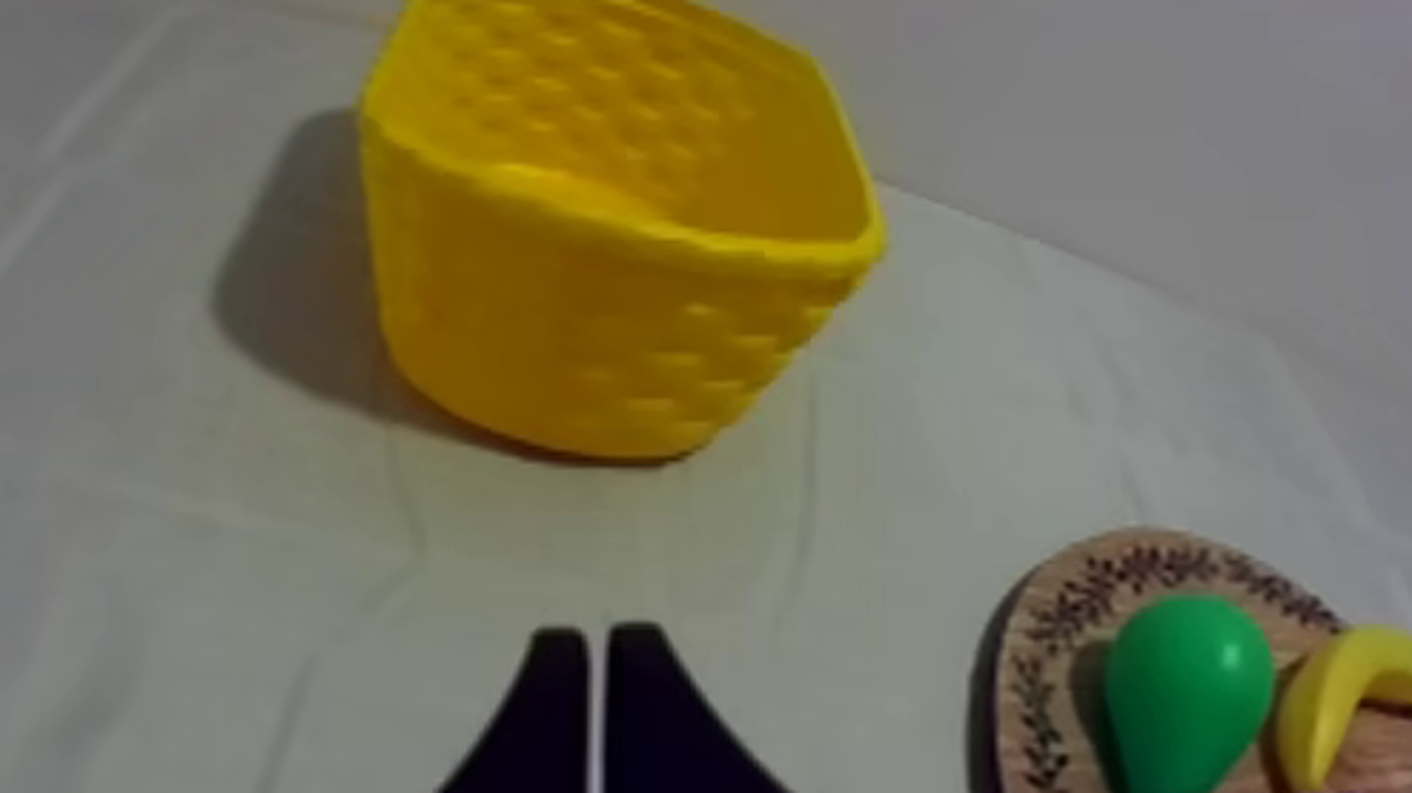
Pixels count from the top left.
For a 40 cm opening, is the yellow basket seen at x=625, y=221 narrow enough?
yes
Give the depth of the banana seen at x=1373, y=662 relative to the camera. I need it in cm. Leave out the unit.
42.4
